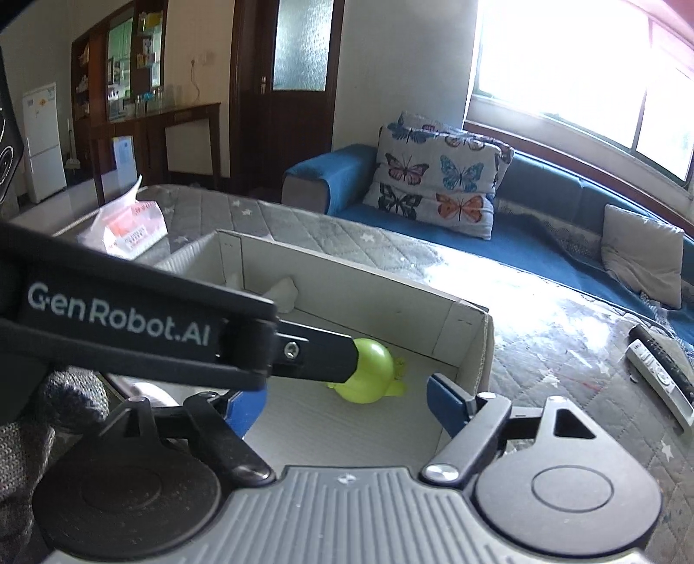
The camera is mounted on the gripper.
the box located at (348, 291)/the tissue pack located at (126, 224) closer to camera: The box
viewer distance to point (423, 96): 1494mm
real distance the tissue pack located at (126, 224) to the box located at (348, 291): 325mm
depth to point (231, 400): 93mm
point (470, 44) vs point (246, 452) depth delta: 1185mm
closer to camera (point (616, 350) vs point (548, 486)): Point (548, 486)
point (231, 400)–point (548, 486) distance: 89mm
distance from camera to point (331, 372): 119mm
